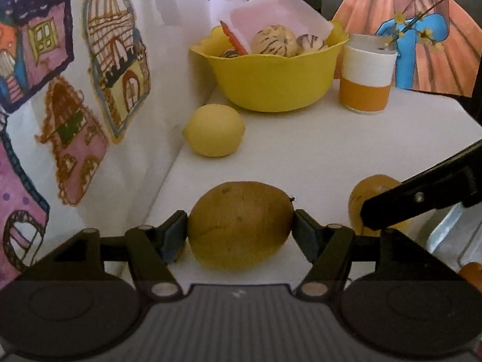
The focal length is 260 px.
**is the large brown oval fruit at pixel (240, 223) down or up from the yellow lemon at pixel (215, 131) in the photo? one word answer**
down

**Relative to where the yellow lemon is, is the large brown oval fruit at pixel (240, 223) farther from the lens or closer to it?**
closer

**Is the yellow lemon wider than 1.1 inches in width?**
Yep

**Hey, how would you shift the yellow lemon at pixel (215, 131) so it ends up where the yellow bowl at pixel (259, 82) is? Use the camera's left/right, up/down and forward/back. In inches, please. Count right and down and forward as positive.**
1.8, -2.3, 1.6

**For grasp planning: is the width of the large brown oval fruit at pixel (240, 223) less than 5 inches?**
Yep

